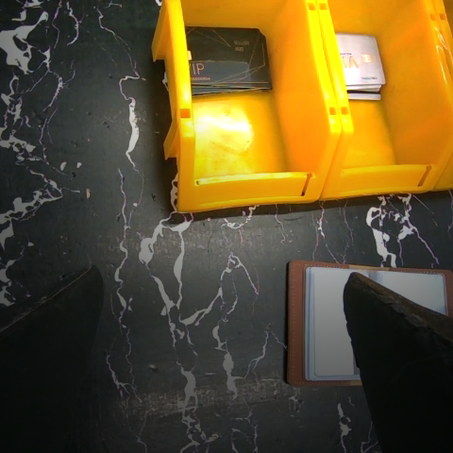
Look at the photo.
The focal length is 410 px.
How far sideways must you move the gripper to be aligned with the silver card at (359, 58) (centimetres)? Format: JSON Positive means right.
{"right_cm": 13.2}
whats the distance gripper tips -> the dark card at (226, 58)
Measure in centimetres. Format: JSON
{"answer_cm": 27.0}
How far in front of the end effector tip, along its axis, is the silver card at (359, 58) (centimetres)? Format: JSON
{"answer_cm": 30.2}
